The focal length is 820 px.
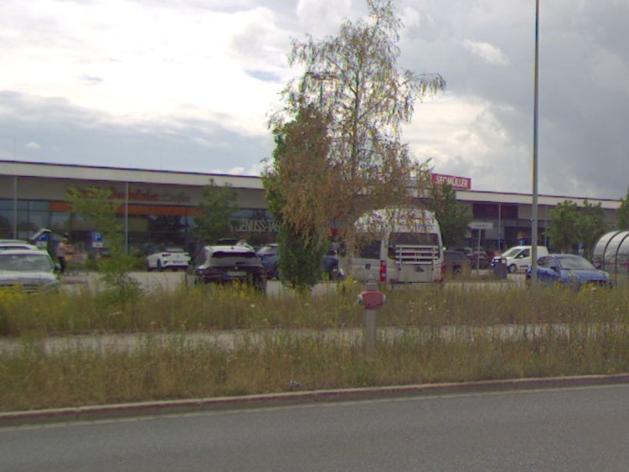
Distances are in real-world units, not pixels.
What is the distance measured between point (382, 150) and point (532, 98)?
10112 millimetres

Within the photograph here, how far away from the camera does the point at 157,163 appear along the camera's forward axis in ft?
196

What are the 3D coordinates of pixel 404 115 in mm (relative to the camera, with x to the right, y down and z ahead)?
(1884, -2424, 17270)

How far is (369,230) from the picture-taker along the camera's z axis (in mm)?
16547

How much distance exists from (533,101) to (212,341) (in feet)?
54.4

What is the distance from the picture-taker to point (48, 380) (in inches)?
343

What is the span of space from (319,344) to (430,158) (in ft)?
21.4

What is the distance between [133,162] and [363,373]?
5191cm

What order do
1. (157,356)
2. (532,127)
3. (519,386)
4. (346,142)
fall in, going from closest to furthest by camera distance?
(519,386) < (157,356) < (346,142) < (532,127)

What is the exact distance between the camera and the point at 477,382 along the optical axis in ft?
29.0

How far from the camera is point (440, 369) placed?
9.00m

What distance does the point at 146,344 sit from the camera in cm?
991

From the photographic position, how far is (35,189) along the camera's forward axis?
201 ft

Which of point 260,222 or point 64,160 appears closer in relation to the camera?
point 64,160

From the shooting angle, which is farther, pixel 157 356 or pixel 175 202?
pixel 175 202

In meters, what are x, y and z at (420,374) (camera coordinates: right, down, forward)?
(1.16, 1.45, 9.01)

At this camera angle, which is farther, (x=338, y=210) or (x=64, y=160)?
(x=64, y=160)

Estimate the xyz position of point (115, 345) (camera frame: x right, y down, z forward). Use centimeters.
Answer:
(-223, 123, 1041)

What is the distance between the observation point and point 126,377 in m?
9.17

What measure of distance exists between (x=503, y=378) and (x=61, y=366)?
15.4 feet

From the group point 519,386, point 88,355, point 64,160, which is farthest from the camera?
point 64,160

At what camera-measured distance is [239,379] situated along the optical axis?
875 centimetres

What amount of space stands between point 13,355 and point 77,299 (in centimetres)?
545
